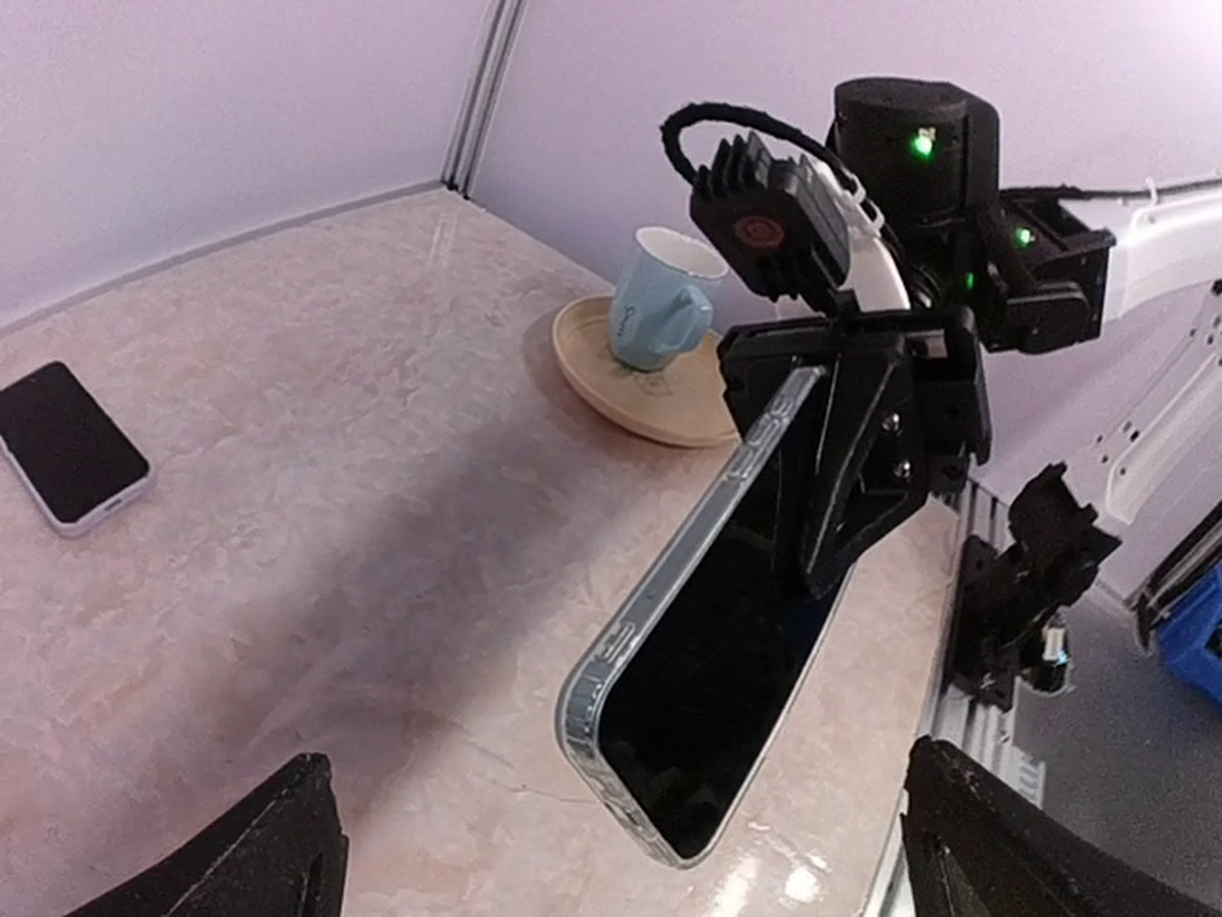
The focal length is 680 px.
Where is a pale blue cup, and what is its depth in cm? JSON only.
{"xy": [659, 319], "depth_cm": 54.2}
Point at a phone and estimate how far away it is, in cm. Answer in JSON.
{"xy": [73, 459], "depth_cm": 32.0}
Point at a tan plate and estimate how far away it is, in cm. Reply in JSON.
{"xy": [673, 405], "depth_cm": 57.6}
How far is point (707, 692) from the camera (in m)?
0.15
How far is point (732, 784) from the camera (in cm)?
16.3
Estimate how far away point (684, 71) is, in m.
0.64
